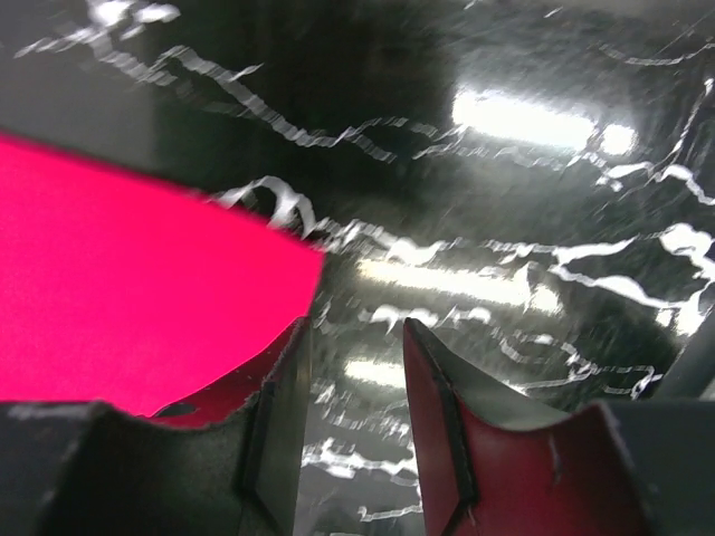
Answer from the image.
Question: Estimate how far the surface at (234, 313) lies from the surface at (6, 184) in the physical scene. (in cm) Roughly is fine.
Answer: 11

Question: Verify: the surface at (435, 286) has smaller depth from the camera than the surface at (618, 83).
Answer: nope

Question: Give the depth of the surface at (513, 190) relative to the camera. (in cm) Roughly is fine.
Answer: 17

